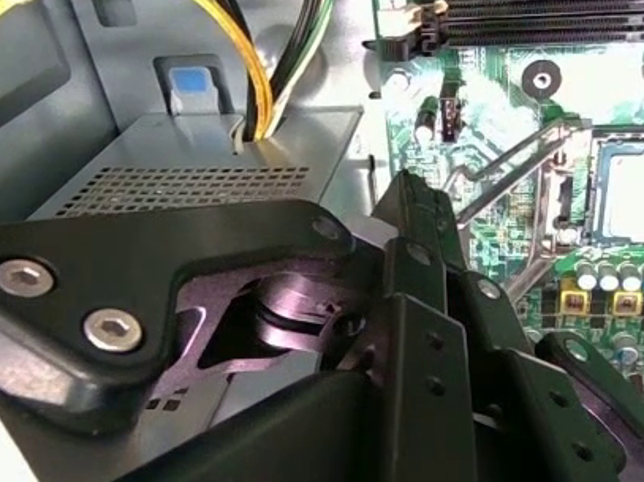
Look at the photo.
Give the depth of the thin metal lever at [515, 179] relative to the camera. Measure in m. Leave out the unit.
=> 0.202
From this vantage point, how far off is the spot at [502, 376]? Measure in m. Leave out the unit.
=> 0.099
Can you tell me which is farther away, the spot at [340, 73] or the spot at [51, 345]?
=> spot at [340, 73]
